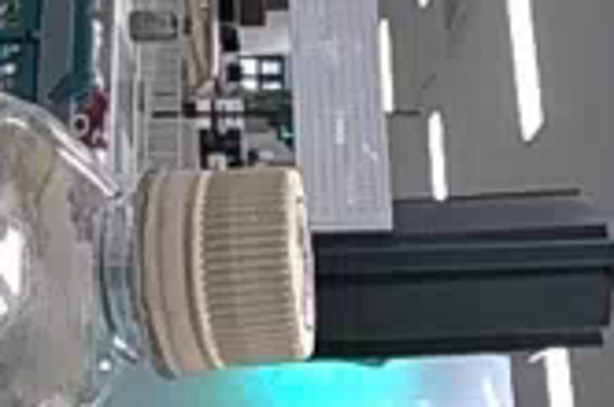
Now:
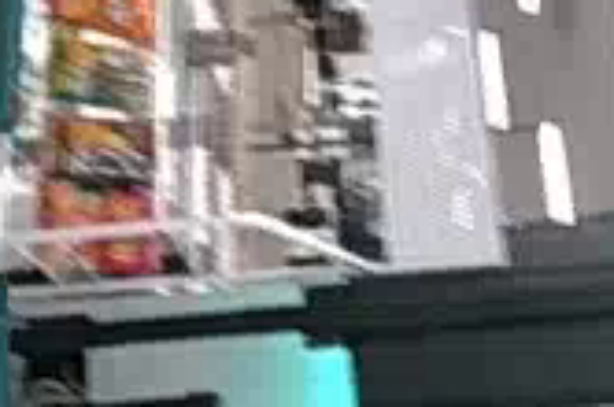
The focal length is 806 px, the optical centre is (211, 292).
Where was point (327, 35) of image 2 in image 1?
[233, 6]
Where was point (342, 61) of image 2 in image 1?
[244, 34]
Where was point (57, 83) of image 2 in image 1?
hidden
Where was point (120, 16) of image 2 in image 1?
out of view
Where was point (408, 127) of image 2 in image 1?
[319, 109]
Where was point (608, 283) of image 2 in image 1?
[472, 248]
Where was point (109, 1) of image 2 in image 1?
out of view
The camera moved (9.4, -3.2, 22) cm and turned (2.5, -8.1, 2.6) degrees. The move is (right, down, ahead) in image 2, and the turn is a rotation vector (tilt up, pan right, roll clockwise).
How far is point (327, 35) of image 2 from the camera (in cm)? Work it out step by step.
Match in image 1: (233, 6)
Lens distortion: small
Corrected for the turn = (233, 6) rotated by (-2.5, 8.1, -2.6) degrees = (335, 38)
Parallax in x = 335 - 327 = 8 px, too small to triangulate
Depth by eye ~ 810.9 cm
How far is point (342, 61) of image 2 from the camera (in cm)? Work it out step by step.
Match in image 1: (244, 34)
Lens distortion: small
Corrected for the turn = (244, 34) rotated by (-2.5, 8.1, -2.6) degrees = (347, 65)
Parallax in x = 347 - 342 = 5 px, too small to triangulate
Depth by eye ~ 848.5 cm
